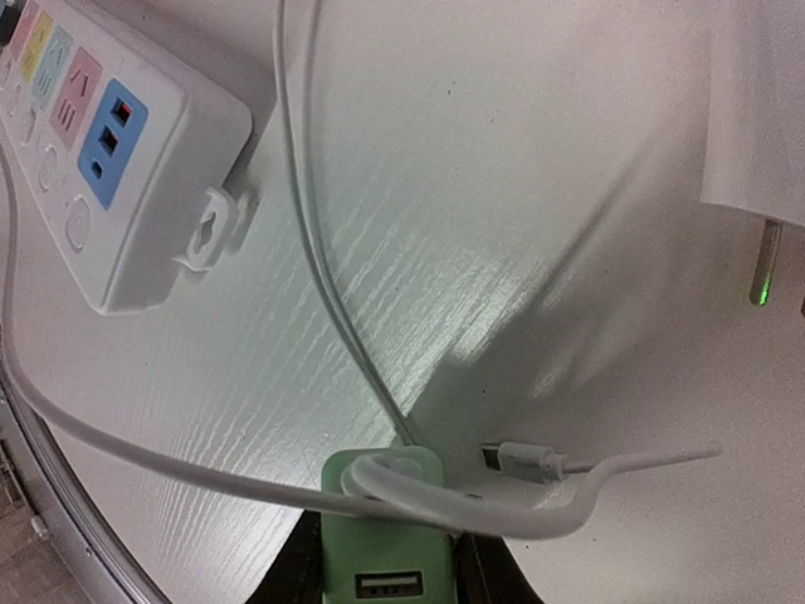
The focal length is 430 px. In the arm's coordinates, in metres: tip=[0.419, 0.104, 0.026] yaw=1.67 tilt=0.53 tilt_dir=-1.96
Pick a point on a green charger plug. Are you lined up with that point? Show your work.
Green charger plug: pixel (379, 560)
Going straight down, the gripper lands at: (390, 523)
Gap right in the image ~ 0.006 m (measured in the arm's xy plane; from this camera angle, the point appears left of the landing spot)
Gap up in the image ~ 0.005 m (measured in the arm's xy plane; from this camera angle, the point appears below the landing spot)
Image right, in the arm's axes = (cos(yaw), sin(yaw)) = (cos(1.67), sin(1.67)) = (-0.099, 0.995)
Image up, in the arm's axes = (-sin(yaw), cos(yaw)) = (-0.995, -0.099)
Move = gap right * image right + gap up * image up = 0.006 * (-0.099, 0.995) + 0.005 * (-0.995, -0.099) = (-0.006, 0.005) m
Goal = tip + move = (0.419, 0.104) + (-0.006, 0.005) = (0.413, 0.109) m
Length of the move = sqrt((-0.006)**2 + 0.005**2) = 0.008 m
Lined up (within 0.02 m)? 0.008 < 0.02, so yes
